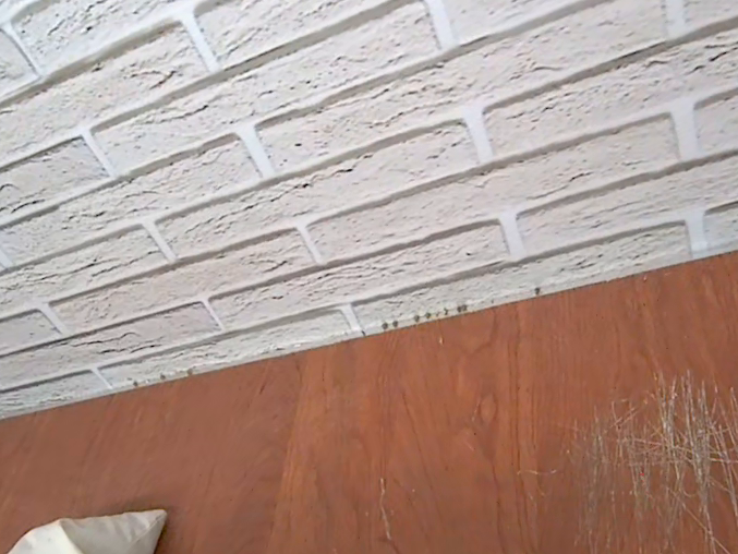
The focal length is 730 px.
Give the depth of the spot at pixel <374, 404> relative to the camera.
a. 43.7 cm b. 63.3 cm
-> b
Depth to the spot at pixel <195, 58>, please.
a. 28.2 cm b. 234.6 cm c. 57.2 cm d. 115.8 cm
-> c
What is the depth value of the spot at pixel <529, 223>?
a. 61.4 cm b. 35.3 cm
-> a
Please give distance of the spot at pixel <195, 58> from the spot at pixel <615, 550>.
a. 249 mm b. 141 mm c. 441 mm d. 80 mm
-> c
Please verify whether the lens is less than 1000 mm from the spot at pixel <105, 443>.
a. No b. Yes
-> b
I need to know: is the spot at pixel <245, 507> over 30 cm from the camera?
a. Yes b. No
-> a
